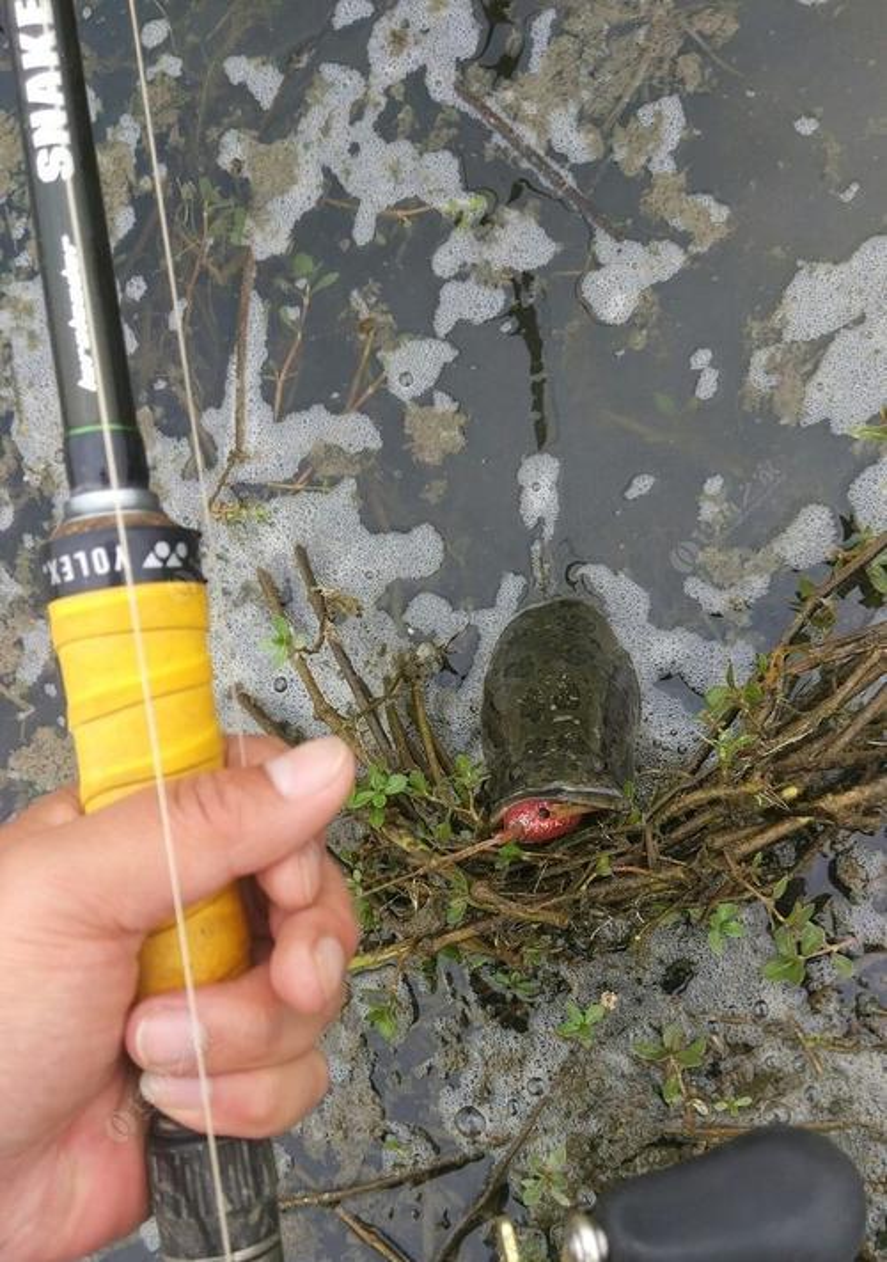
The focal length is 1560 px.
- the green sprout at [800, 943], width
Use a full sentence.
- The green sprout at [800, 943] is approximately 2.7 cm in width.
- Check whether the fish at [557, 721] measures more than 10 cm from side to side.
- no
- The twig at [240, 378] — real length? Use a full sentence.
- At its longest, the twig at [240, 378] measures roughly 11.9 cm.
- length the green sprout at [800, 943] please
Use a full sentence.
- The length of the green sprout at [800, 943] is about 4.2 cm.
- Jaw opening for the twig at [240, 378]? Use a full sentence.
- The estimated width of the twig at [240, 378] is 0.5 cm.
- For the log: distance between the fish at [557, 721] and the green sprout at [800, 943]? Use a full sentence.
- The distance separating the fish at [557, 721] and the green sprout at [800, 943] is roughly 14.5 cm.
- Quick one: depth of the twig at [240, 378]? Use a full sentence.
- Seen from the camera, the twig at [240, 378] lies at a depth of 71.6 cm.
